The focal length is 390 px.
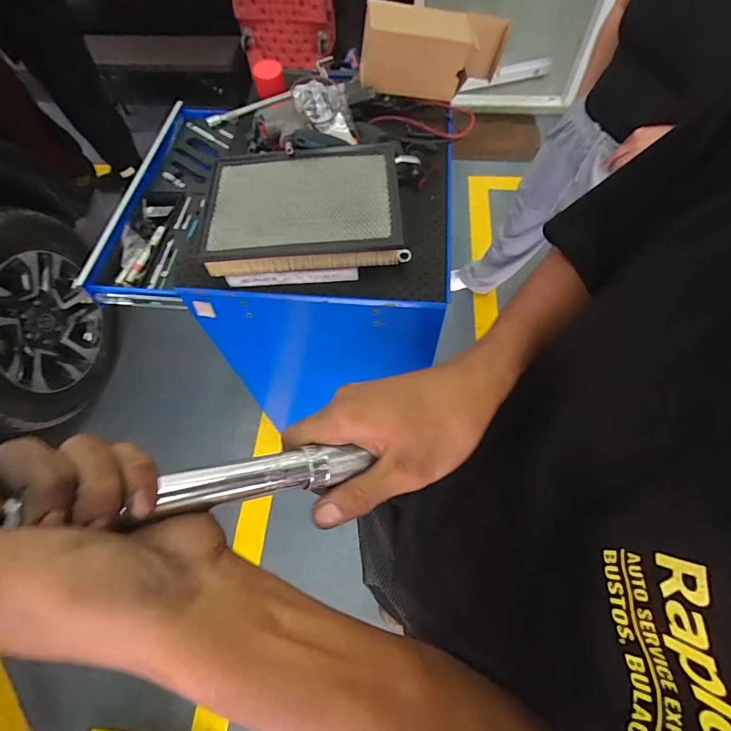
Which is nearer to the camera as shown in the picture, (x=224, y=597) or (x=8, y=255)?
(x=224, y=597)

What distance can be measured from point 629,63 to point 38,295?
74.17 inches

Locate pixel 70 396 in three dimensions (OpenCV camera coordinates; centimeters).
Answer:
(-115.1, 12.0, 153.7)

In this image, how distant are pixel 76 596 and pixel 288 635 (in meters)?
0.098

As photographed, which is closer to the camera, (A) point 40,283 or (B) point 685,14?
(B) point 685,14

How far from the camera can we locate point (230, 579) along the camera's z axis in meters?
0.190

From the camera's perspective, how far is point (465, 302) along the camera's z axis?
1.899 metres

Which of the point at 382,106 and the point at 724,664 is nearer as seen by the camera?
the point at 724,664

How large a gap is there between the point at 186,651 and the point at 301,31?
2.631 metres

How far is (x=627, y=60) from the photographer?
877 mm

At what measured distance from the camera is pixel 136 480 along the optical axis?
18.0cm

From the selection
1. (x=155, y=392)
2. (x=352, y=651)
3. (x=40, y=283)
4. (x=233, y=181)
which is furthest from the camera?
(x=155, y=392)

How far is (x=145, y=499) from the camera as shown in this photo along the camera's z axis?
0.180m

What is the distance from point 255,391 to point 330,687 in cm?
91.4

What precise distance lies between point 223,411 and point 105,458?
1856 mm

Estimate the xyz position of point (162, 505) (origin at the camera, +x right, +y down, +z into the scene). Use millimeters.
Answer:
(-100, 69, 193)

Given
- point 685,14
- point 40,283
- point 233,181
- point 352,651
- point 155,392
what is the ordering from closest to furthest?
point 352,651 → point 233,181 → point 685,14 → point 40,283 → point 155,392

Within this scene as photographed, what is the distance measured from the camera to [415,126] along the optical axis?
0.864 m

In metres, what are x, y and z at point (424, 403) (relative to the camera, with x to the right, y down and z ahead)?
(0.036, 0.024, 0.242)

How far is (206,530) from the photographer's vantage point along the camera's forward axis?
0.641 ft

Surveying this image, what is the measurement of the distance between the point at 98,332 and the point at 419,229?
1515 mm

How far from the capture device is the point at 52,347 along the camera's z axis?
4.762 ft

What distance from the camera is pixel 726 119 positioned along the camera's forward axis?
218 mm
